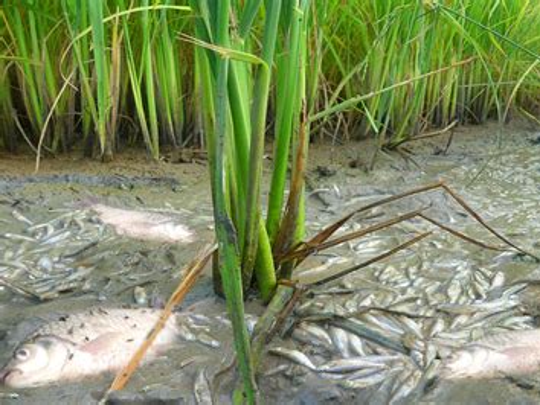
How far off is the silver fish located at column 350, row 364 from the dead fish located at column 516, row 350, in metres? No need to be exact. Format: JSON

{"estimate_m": 0.3}

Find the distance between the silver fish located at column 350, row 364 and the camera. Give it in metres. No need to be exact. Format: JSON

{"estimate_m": 1.7}

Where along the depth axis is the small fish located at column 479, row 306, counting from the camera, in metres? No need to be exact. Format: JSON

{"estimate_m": 2.0}

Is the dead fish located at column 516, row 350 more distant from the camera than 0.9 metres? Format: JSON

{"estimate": true}

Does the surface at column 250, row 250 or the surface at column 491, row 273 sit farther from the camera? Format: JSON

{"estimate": "surface at column 491, row 273"}

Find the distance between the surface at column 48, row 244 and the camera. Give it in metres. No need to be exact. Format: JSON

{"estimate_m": 2.3}

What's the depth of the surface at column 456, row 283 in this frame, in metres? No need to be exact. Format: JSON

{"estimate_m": 2.1}

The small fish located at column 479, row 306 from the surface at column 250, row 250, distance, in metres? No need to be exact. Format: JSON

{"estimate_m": 0.4}

